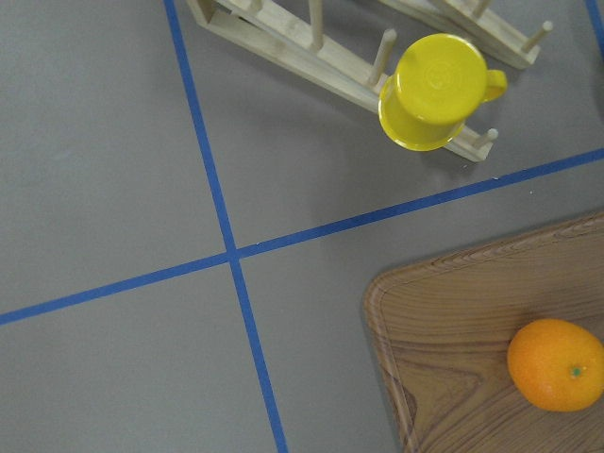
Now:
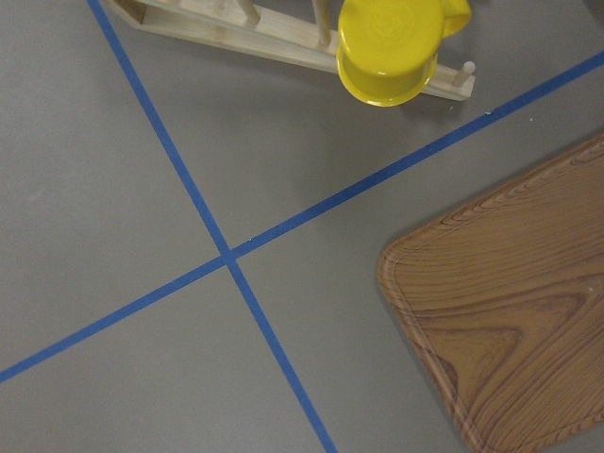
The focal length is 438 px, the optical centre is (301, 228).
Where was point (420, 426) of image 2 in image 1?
out of view
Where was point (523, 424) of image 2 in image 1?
out of view
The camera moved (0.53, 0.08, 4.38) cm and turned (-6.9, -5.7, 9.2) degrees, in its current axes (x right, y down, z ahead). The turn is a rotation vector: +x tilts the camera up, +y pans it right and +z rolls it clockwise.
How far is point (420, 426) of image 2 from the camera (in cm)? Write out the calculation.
Match in image 1: out of view, so can't triangulate
Depth by eye ≈ 39.2 cm
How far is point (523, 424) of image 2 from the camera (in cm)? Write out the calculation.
Match in image 1: out of view, so can't triangulate
Depth by eye ≈ 36.7 cm
